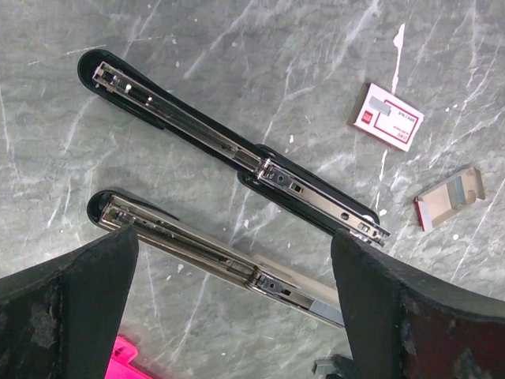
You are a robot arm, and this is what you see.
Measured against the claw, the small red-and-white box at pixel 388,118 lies right.
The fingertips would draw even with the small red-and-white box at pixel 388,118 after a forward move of 0.166m.
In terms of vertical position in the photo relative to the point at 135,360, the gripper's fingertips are further up.
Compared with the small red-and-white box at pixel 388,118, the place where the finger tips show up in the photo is lower.
